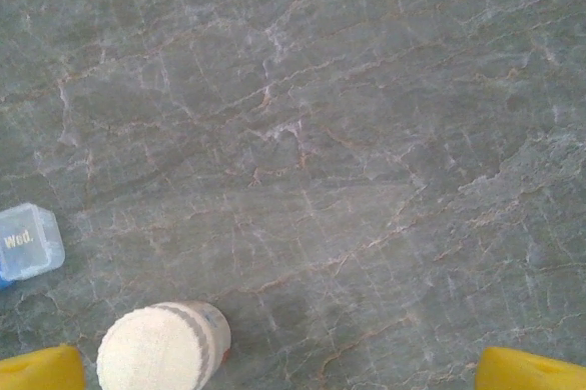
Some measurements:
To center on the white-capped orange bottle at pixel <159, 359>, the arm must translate left.
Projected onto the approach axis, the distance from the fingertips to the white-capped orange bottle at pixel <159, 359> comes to 1.6 inches.
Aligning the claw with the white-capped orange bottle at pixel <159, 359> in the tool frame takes 1.8 inches left and 1.6 inches down.
